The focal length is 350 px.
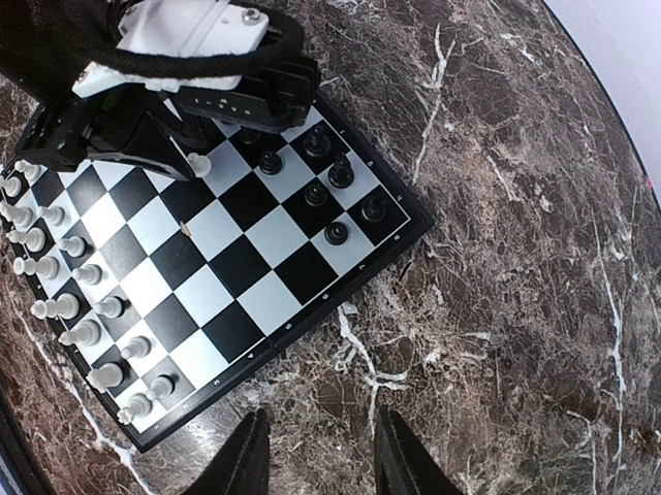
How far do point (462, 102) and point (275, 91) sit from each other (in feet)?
0.723

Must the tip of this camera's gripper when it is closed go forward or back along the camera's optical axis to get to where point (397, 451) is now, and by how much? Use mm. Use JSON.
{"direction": "back", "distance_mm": 21}

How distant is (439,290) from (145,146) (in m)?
0.217

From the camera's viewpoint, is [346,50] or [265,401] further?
[346,50]

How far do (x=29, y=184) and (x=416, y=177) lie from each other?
0.328 metres

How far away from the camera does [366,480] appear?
0.781 ft

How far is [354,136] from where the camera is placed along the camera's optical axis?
24.6 centimetres

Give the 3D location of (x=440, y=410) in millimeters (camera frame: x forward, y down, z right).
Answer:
(246, 127, 93)

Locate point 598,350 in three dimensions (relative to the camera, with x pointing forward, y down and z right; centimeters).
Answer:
(25.6, 9.7, 26.4)

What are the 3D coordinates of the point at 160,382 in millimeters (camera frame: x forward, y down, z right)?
(217, 93, -111)

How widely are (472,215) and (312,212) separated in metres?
0.127

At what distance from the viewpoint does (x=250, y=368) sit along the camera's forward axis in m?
0.227

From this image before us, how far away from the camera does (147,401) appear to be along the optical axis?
219 millimetres

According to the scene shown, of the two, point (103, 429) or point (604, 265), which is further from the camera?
point (604, 265)

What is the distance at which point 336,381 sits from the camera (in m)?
0.245

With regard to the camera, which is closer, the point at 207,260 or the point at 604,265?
the point at 207,260

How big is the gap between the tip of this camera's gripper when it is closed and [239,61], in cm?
11.3

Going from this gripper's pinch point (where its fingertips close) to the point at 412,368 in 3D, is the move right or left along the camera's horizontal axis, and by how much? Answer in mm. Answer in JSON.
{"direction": "right", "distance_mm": 68}

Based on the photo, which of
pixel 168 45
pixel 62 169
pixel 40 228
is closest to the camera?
pixel 168 45

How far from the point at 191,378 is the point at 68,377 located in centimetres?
12.6

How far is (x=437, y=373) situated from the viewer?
0.248 metres

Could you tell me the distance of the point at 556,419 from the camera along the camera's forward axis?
0.248m

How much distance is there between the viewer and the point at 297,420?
24.1cm

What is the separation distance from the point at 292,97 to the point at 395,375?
0.208 m

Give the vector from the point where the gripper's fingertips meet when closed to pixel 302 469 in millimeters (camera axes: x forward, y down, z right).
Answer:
(143, 119, -15)

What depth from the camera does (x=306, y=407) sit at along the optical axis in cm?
24.2

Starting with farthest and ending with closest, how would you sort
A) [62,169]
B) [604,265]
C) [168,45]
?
[604,265], [62,169], [168,45]
